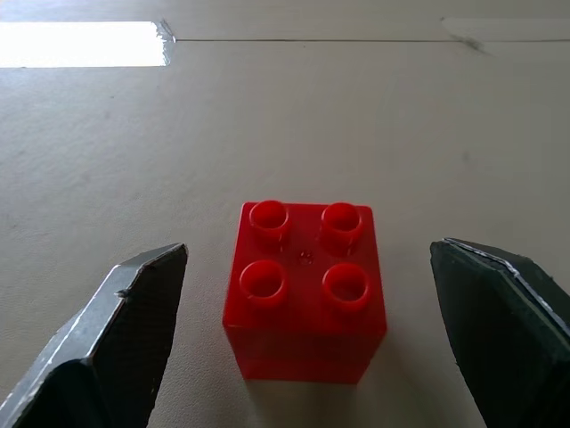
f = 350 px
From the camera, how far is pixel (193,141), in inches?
6

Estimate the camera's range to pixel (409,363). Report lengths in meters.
0.10

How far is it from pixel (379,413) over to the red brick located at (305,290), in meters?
0.04

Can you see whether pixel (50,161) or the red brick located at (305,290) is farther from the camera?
pixel (50,161)

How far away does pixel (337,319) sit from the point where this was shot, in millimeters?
80

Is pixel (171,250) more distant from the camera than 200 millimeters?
No.

